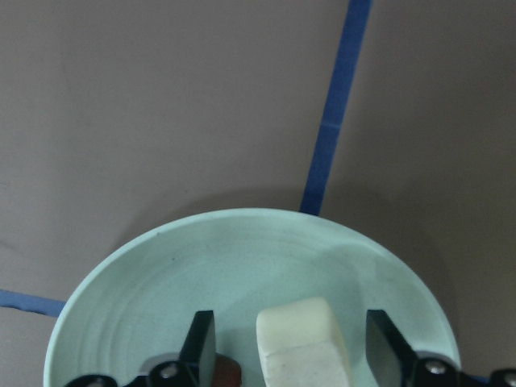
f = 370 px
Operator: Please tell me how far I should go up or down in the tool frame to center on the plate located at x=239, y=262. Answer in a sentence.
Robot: That's 2.1 centimetres up, gripper frame.
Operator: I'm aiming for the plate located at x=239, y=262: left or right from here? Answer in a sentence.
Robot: The answer is left.
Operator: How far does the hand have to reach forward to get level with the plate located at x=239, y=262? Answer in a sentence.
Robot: It's 2.7 centimetres.
